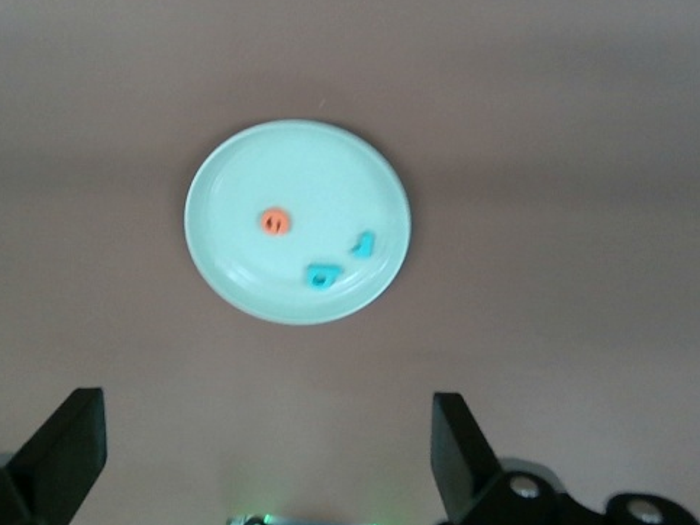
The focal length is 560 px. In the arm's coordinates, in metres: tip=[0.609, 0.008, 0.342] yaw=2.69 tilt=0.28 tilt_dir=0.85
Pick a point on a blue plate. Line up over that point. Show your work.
Blue plate: pixel (299, 212)
Spot straight below the gripper: (321, 125)
Error right in the picture ~ -0.022 m
Error up in the picture ~ -0.084 m
Picture right, in the arm's axes = (cos(yaw), sin(yaw)) = (cos(2.69), sin(2.69)) = (-0.900, 0.436)
Picture up, in the arm's axes = (-sin(yaw), cos(yaw)) = (-0.436, -0.900)
Move = error right * picture right + error up * picture up = -0.022 * (-0.900, 0.436) + (-0.084) * (-0.436, -0.900) = (0.056, 0.066) m
New position = tip + move = (0.609, 0.008) + (0.056, 0.066) = (0.665, 0.074) m
Length of the move = sqrt(0.056**2 + 0.066**2) = 0.087 m
Lined up already (within 0.02 m)? 0.087 >= 0.02, so no
